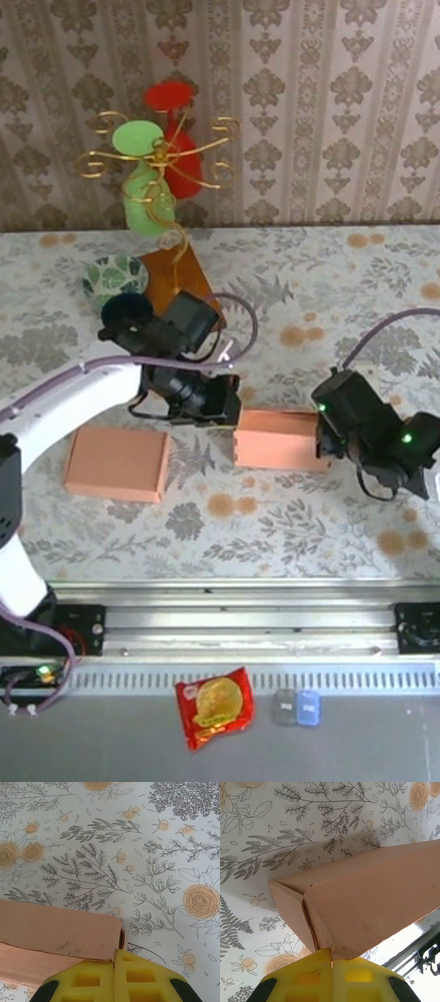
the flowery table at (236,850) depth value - 15.6 cm
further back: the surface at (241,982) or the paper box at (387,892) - the surface at (241,982)
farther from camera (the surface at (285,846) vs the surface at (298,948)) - the surface at (298,948)
